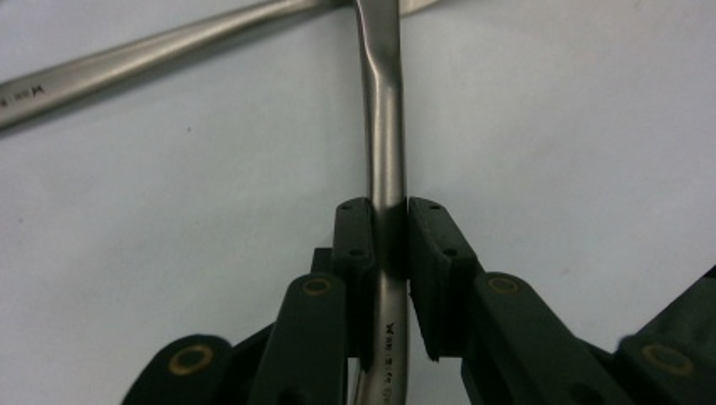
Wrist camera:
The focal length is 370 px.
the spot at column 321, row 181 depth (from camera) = 116 millimeters
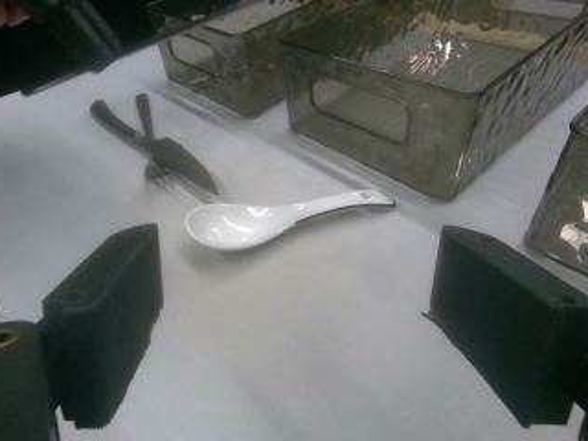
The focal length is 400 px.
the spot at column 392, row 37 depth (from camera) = 391 millimeters
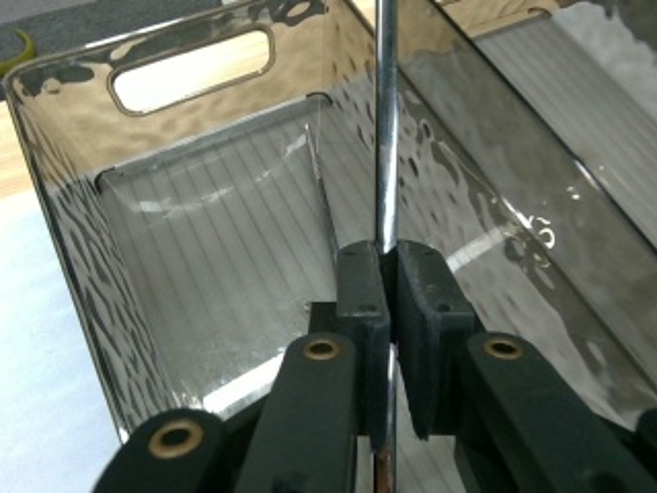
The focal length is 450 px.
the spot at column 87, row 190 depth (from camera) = 234 millimeters
